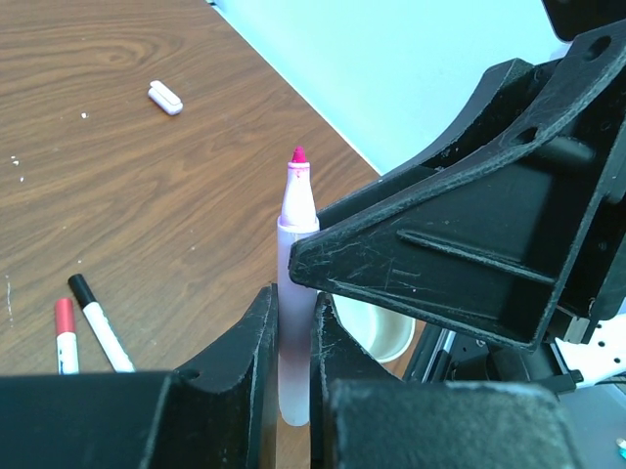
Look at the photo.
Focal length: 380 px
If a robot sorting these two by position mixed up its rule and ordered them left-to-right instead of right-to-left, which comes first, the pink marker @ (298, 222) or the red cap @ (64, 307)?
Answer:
the red cap
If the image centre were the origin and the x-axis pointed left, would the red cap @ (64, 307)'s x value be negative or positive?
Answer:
positive
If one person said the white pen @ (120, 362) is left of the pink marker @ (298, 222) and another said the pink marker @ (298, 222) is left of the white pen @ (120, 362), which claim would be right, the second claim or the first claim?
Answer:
the first claim
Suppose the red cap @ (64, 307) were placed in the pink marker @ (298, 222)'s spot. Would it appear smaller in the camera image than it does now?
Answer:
no
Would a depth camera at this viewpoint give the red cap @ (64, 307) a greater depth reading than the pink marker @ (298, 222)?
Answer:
yes
